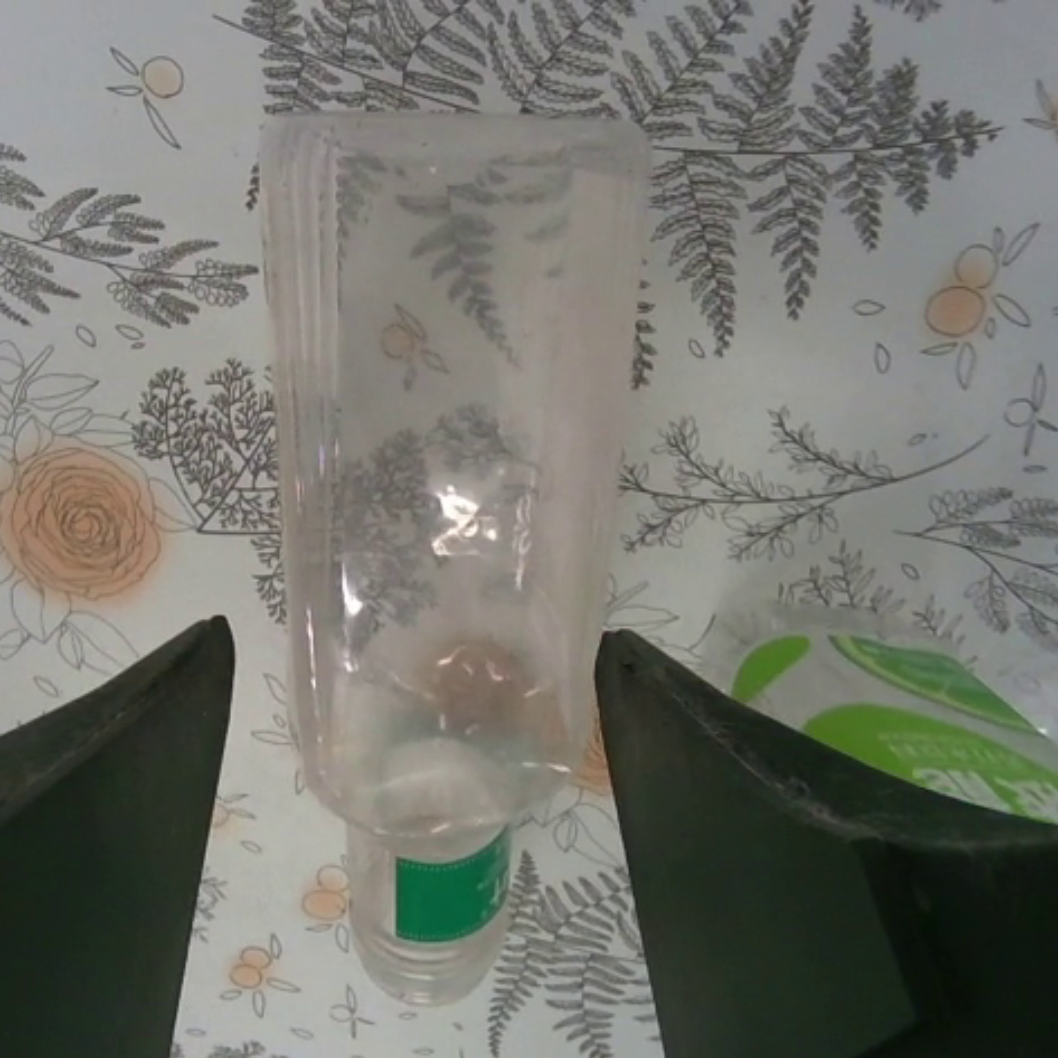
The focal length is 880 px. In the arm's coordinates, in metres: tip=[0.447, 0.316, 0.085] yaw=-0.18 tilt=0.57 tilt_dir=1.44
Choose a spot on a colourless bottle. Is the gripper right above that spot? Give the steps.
Colourless bottle: pixel (444, 448)
Spot straight below the gripper: (428, 527)
Error right in the picture ≈ 0.004 m
Error up in the picture ≈ 0.019 m
Picture right, in the arm's axes = (cos(yaw), sin(yaw)) = (cos(-0.18), sin(-0.18)) = (0.984, -0.179)
Picture up, in the arm's axes = (-sin(yaw), cos(yaw)) = (0.179, 0.984)
Move = error right × picture right + error up × picture up = 0.004 × (0.984, -0.179) + 0.019 × (0.179, 0.984) = (0.007, 0.018) m
Target = tip + move = (0.447, 0.316) + (0.007, 0.018) = (0.454, 0.334) m
Distance to move = √(0.007² + 0.018²) = 0.019 m
Lined up (within 0.02 m)? 0.019 < 0.02, so yes
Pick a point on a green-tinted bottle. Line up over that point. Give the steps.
Green-tinted bottle: pixel (448, 900)
Spot straight below the gripper: (428, 527)
Error right in the picture ≈ 0.007 m
Error up in the picture ≈ -0.076 m
Picture right, in the arm's axes = (cos(yaw), sin(yaw)) = (cos(-0.18), sin(-0.18)) = (0.984, -0.179)
Picture up, in the arm's axes = (-sin(yaw), cos(yaw)) = (0.179, 0.984)
Move = error right × picture right + error up × picture up = 0.007 × (0.984, -0.179) + (-0.076) × (0.179, 0.984) = (-0.007, -0.076) m
Target = tip + move = (0.447, 0.316) + (-0.007, -0.076) = (0.440, 0.240) m
Distance to move = √((-0.007)² + (-0.076)²) = 0.076 m
Lined up to begin with (within 0.02 m)? 0.076 ≥ 0.02, so no
